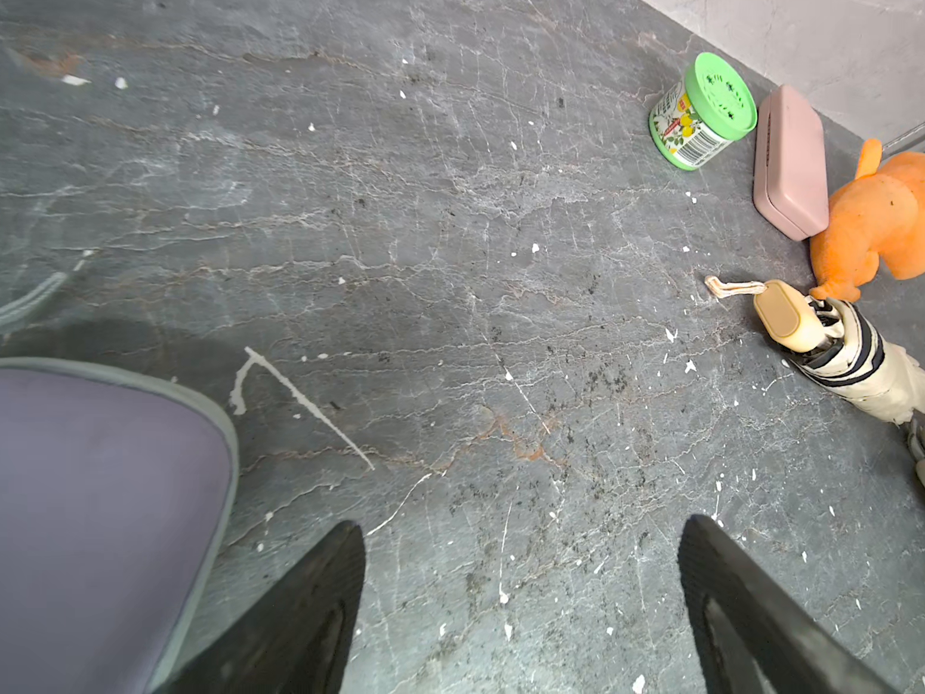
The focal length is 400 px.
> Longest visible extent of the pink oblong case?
0.159 m
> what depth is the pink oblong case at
0.390 m
